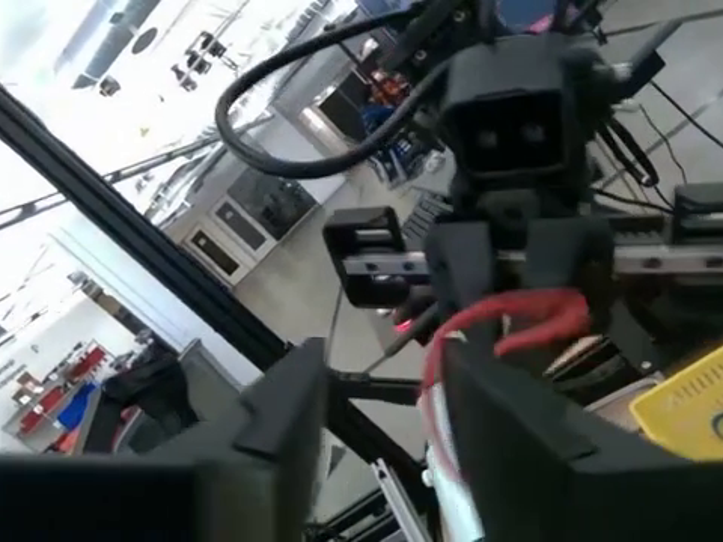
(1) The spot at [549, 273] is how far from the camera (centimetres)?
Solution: 18.9cm
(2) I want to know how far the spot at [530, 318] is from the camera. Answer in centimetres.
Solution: 18.0cm
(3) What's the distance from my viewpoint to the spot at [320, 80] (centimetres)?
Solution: 467.5cm
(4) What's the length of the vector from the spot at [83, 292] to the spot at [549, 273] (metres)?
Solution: 5.154m
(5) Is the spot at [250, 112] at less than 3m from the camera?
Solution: no
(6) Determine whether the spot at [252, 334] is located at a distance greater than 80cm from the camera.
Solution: no
